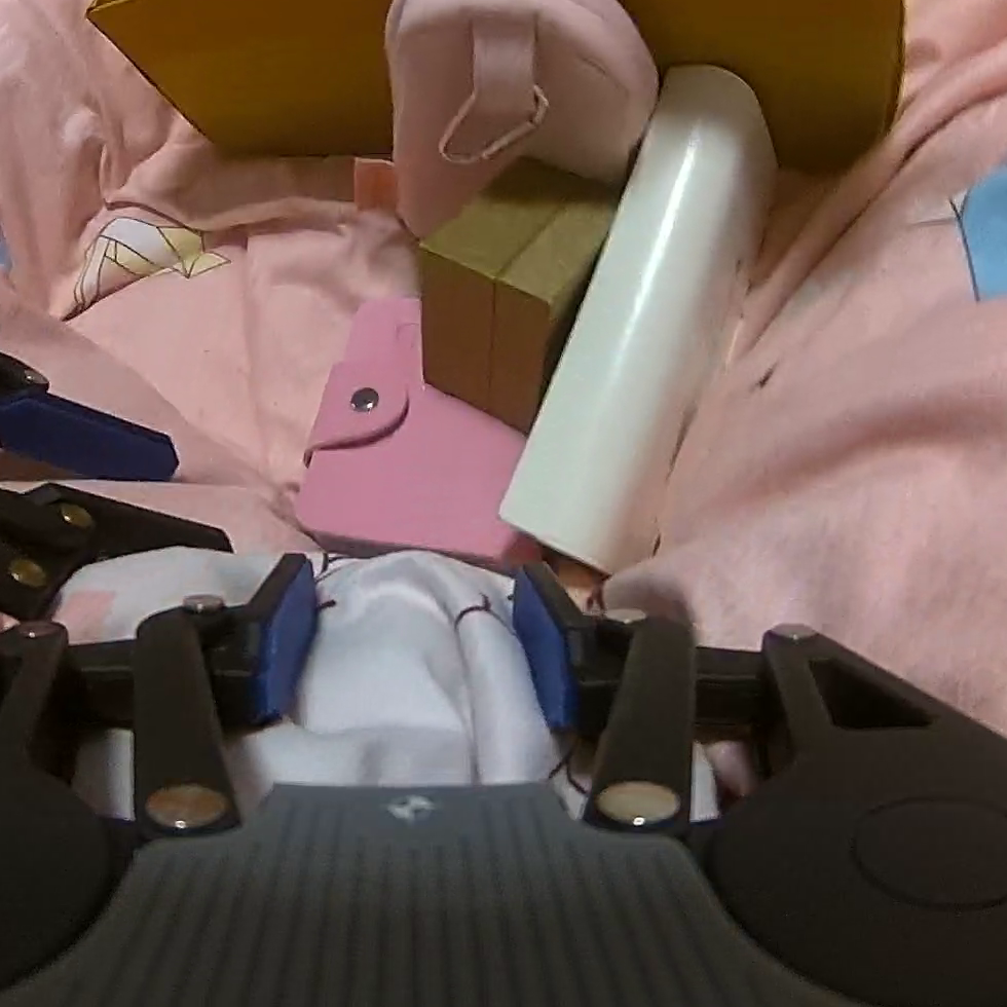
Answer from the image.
To spot the white tube seen at column 659, row 309 near the beginning of an edge-to-edge sweep of the photo, should the sweep begin at the right or left edge?
Options: right | left
right

To drag a selection box from the center of the white tube seen at column 659, row 309 to the center of the pink pouch seen at column 510, row 54 in top-origin pixel coordinates, would the y displacement be positive or negative?
Options: negative | positive
negative

For someone behind the camera facing the same way, is the white tube seen at column 659, row 309 on their right-hand side?
Options: yes | no
yes

